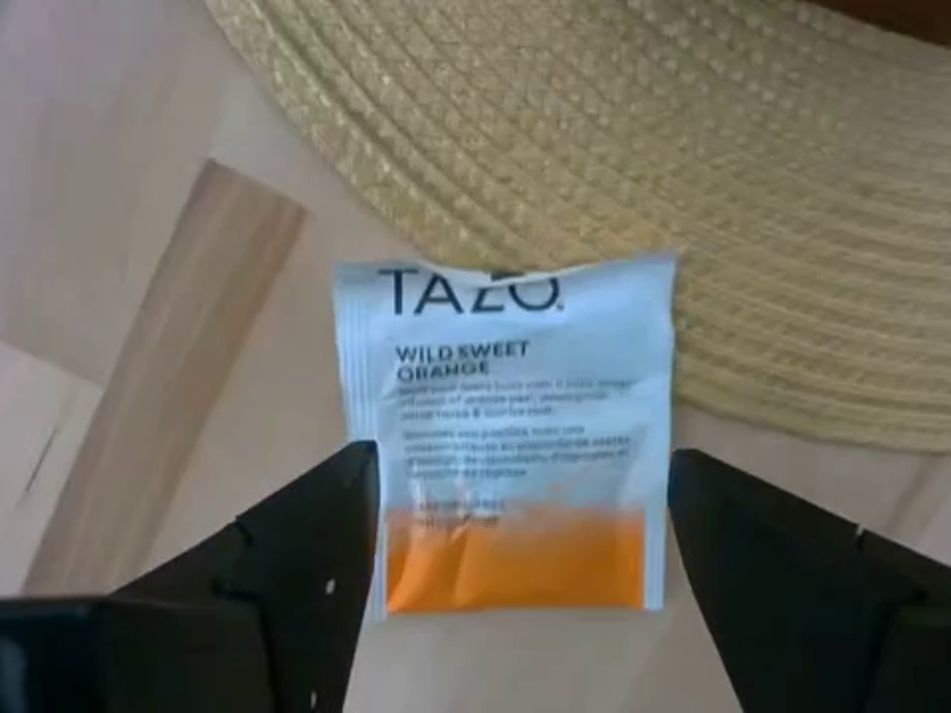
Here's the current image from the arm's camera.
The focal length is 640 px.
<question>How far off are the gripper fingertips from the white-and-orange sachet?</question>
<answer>about 2.1cm</answer>
